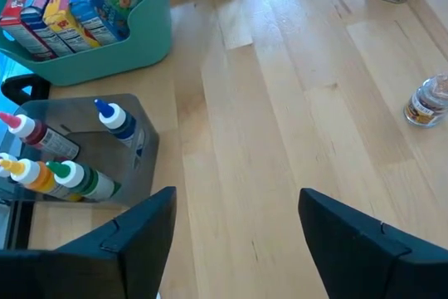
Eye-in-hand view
the on-screen vertical direction for getting the green box at column 135, row 53 to the white cap at column 26, row 178 is down
If the white cap at column 26, row 178 were picked up and set down at the green box at column 135, row 53, it would have traveled across the image to the right.
